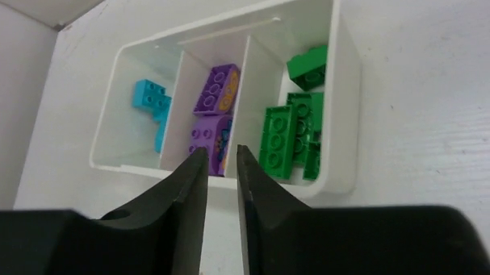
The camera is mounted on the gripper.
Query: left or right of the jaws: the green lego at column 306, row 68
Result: right
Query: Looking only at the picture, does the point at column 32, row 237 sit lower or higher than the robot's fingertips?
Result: lower
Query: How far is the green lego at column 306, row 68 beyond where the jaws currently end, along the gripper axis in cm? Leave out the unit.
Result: 12.1
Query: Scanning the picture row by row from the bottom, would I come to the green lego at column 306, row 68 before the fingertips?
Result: no
